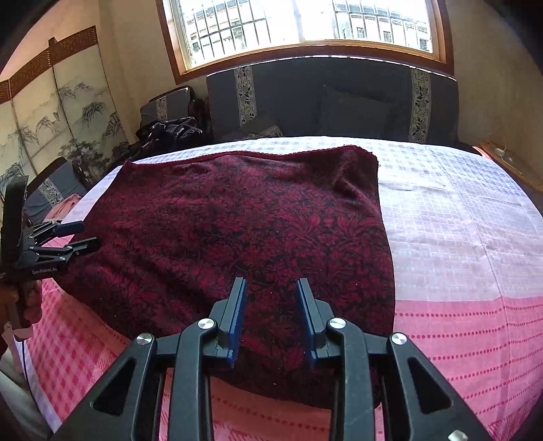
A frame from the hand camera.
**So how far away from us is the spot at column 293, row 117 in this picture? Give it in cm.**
107.4 centimeters.

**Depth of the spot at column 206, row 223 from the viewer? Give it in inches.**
7.6 inches.

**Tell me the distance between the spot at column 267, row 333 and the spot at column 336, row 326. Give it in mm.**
66 millimeters.

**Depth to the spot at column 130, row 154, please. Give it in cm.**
132.5 centimeters.

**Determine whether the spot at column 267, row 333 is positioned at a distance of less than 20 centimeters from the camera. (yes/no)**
Yes.

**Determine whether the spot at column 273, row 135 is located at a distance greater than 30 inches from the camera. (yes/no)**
Yes.

